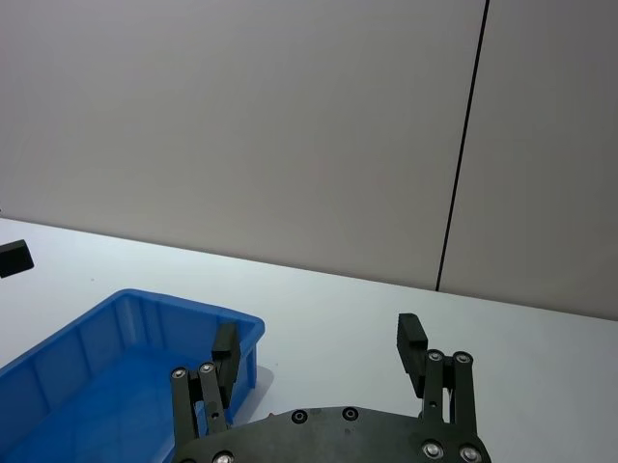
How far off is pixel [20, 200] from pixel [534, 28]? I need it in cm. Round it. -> 89 cm or so.
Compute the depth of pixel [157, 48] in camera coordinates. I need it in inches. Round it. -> I'd say 22 in.
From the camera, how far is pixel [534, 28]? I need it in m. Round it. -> Depth: 0.41 m.
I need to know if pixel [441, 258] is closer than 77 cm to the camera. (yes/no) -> yes
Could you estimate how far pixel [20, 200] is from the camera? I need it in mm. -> Approximately 744 mm.
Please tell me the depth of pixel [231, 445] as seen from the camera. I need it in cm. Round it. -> It's 10 cm away.
